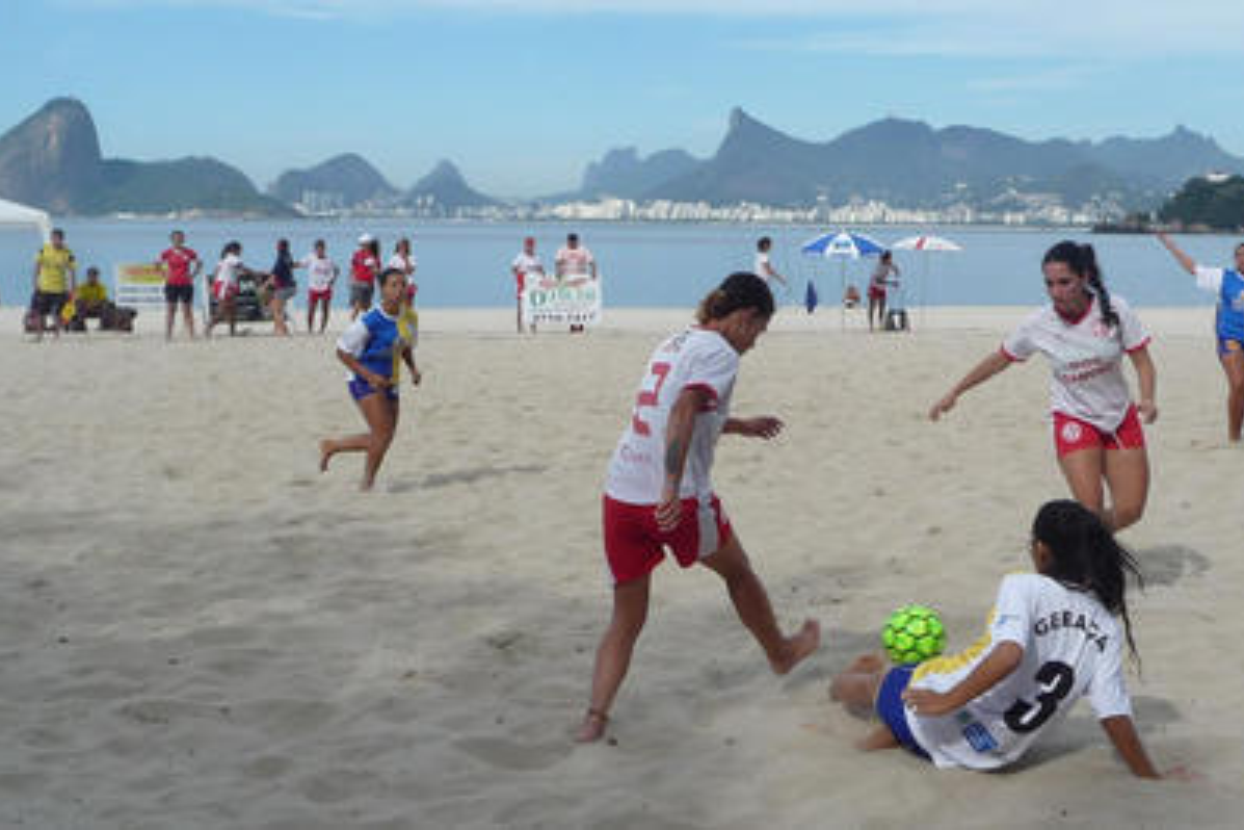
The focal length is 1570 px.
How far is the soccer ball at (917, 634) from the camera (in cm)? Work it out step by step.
Edges: (879, 634), (947, 634)
Physical size ≈ 21.9 cm
Size in pixels = 947 - 879 = 68 px
Depth = focal length × physical size / size in pixels = 1570 × 21.9 / 68 = 505.6 cm
